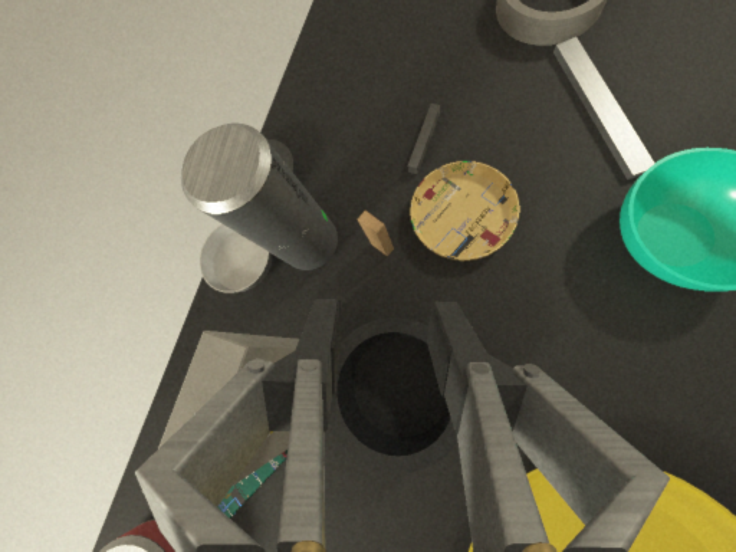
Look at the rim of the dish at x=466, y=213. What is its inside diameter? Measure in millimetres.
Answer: 82
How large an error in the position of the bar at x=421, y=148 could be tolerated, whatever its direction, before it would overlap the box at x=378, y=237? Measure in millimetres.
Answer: 66
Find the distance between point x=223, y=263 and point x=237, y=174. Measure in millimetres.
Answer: 163
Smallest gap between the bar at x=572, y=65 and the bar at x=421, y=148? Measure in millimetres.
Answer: 111
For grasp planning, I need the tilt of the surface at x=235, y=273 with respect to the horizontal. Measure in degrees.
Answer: 0
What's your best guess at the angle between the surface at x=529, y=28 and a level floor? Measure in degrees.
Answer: 90
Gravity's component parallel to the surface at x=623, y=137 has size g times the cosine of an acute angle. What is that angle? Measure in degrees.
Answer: 90
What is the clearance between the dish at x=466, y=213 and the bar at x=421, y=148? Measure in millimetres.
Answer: 13
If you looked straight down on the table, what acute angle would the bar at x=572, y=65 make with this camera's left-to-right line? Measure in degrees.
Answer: 73
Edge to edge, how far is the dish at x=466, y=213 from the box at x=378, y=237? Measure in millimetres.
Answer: 21
